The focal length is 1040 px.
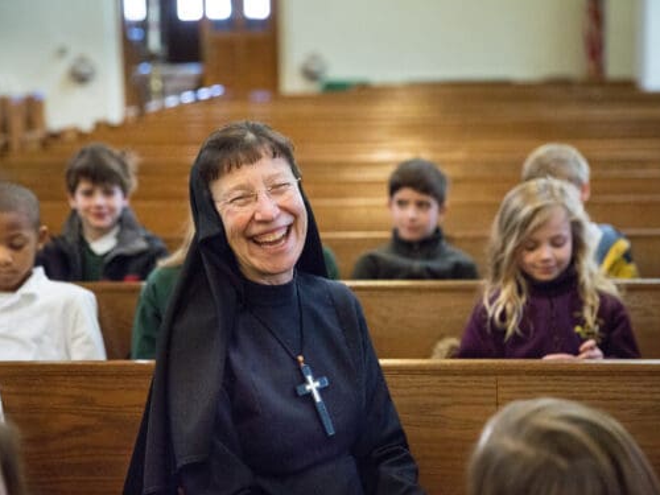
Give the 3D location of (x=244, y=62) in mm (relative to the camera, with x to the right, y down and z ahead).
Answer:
(-1313, -2849, 16017)

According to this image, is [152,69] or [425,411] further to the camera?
[152,69]

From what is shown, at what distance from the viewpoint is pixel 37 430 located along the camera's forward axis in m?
2.73

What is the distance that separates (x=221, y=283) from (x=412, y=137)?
623 centimetres

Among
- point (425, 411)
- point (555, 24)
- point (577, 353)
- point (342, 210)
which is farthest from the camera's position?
point (555, 24)

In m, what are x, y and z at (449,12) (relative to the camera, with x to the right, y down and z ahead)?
(1.68, -3.30, 14.58)

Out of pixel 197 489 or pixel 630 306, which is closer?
pixel 197 489

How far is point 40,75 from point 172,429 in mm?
12517

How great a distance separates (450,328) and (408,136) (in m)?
4.68

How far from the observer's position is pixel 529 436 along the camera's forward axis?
4.00 feet

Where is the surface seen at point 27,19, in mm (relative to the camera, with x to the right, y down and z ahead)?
(-3947, -2975, 13541)

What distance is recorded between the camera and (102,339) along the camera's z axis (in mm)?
3506

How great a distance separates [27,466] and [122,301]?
1.11 metres

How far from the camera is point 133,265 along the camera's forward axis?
417 centimetres

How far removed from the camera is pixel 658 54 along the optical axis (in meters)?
12.4

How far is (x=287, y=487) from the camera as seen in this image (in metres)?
2.08

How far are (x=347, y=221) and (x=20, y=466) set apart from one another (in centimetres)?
414

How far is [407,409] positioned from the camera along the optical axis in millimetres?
2685

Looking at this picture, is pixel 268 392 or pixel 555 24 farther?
pixel 555 24

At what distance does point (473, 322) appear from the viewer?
10.5ft

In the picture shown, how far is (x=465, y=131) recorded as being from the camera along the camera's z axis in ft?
27.9

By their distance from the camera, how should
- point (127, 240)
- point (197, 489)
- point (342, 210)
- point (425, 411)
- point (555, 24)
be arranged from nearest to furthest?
point (197, 489) → point (425, 411) → point (127, 240) → point (342, 210) → point (555, 24)

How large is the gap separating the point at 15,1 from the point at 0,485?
13.1 m
